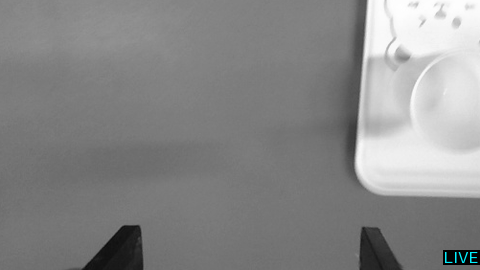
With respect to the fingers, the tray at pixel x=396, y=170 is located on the right.
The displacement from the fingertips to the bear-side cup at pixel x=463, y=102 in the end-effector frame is 18.8 centimeters to the right, 4.9 centimeters up and 19.0 centimeters forward.
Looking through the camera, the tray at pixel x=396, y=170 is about 36.0 centimeters away.
